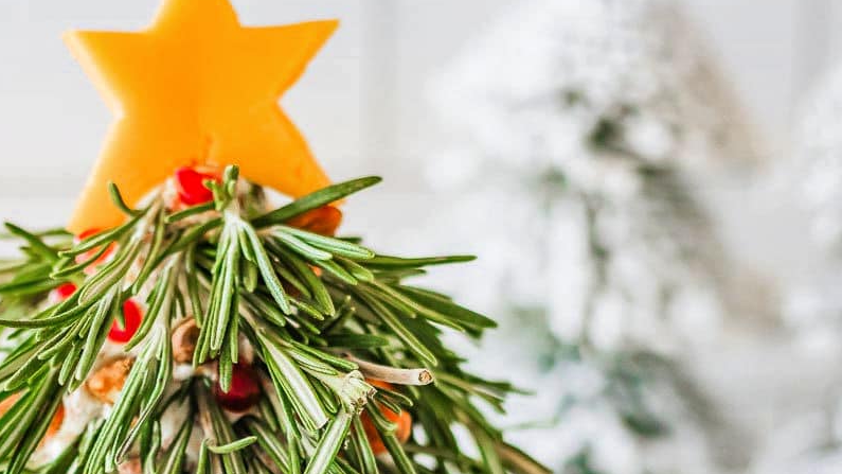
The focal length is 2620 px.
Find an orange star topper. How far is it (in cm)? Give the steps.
Pixel: (197, 94)
Edges: (71, 217), (334, 22)
Apparent size = sqrt((334 - 71)^2 + (217 - 22)^2) = 327 px
Actual size: about 5.2 cm
Depth = focal length * actual size / apparent size = 2620 * 5.2 / 327 = 41.7 cm
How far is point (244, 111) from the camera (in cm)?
42.2
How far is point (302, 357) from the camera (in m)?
0.387
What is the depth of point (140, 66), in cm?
41.7
